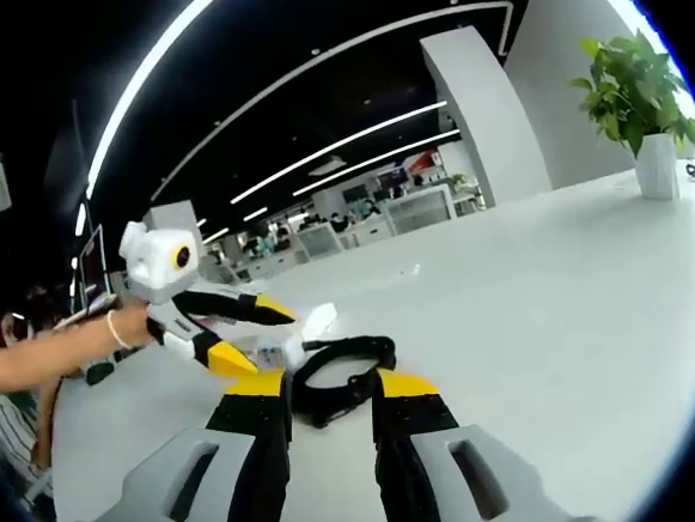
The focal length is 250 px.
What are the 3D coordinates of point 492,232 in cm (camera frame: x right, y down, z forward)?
(33.0, -6.4, 50.6)

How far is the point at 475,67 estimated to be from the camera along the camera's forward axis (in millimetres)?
1752

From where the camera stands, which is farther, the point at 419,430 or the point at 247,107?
the point at 247,107

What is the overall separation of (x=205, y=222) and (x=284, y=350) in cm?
583.0

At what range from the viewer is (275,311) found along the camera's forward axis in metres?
0.269

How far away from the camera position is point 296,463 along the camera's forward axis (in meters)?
0.118

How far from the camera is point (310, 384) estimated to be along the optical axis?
209 mm

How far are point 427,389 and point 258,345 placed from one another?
0.205 metres

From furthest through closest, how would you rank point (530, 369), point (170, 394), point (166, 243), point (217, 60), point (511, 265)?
1. point (217, 60)
2. point (511, 265)
3. point (170, 394)
4. point (166, 243)
5. point (530, 369)

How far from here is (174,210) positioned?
425.3 centimetres

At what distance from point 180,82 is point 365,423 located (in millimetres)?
2911

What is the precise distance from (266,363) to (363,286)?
0.870 ft

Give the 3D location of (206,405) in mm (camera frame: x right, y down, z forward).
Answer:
(-148, 154, 206)

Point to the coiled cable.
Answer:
[340, 371]

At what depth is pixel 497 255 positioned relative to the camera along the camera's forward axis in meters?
0.359

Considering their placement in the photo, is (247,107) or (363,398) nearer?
(363,398)

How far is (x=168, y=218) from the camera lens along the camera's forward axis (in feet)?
13.486

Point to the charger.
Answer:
[322,317]

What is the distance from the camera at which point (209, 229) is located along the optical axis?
5070 mm
